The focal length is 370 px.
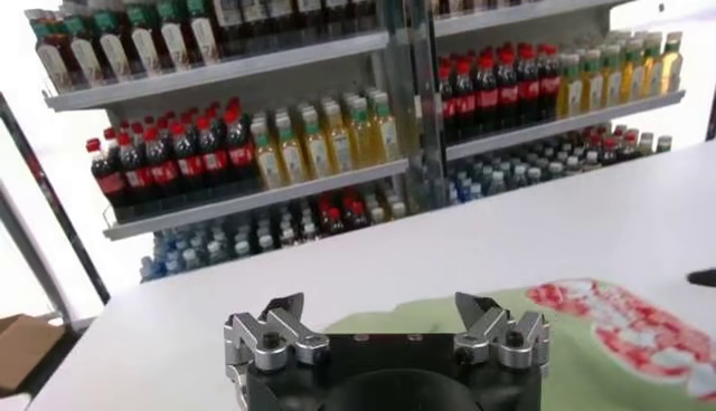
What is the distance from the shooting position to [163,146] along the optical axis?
99.1cm

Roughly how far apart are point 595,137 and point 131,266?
6.516 feet

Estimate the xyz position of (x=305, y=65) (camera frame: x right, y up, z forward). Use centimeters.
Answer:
(-18.2, 51.1, 128.8)

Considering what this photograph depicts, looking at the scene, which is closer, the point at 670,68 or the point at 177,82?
the point at 177,82

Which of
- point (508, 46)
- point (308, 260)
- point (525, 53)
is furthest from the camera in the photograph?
point (508, 46)

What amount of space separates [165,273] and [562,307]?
1.10m

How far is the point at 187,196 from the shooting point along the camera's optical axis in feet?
3.43

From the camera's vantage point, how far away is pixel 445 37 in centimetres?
131.1

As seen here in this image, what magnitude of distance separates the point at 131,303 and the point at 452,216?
484 mm

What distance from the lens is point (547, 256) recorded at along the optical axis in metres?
0.45

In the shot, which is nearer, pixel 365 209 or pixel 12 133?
pixel 12 133

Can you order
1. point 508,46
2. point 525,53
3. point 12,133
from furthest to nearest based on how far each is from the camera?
point 508,46, point 525,53, point 12,133

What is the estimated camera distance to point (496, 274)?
433 millimetres

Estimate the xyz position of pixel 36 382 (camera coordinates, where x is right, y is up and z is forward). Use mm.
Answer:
(-1360, -723, 1550)

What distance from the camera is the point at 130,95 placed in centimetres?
92.2

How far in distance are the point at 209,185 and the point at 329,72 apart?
59.3 cm

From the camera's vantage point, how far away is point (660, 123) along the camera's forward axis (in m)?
1.80

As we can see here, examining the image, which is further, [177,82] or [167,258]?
[167,258]

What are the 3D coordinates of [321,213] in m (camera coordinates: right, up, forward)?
(-0.120, -0.008, 1.221)

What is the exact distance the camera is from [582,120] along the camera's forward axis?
1.17 m

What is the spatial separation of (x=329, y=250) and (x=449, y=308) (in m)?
0.21

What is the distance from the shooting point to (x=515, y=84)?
44.00 inches

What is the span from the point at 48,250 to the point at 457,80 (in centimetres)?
184.4
